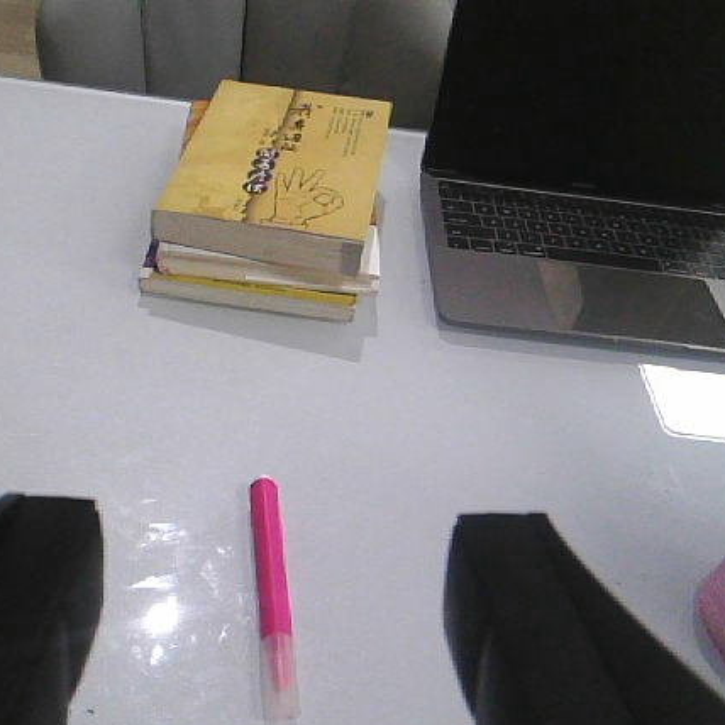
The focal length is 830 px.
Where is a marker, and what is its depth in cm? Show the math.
Location: (275, 605)
Edges: (265, 478), (281, 718)
Size in pixels = √((281 - 265)² + (718 - 478)²) = 241 px
True size ≈ 12.5 cm
Depth = focal length · true size / size in pixels = 830 · 12.5 / 241 = 43.0 cm
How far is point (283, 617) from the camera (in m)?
0.402
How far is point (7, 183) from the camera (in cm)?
66.5
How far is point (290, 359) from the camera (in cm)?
55.5
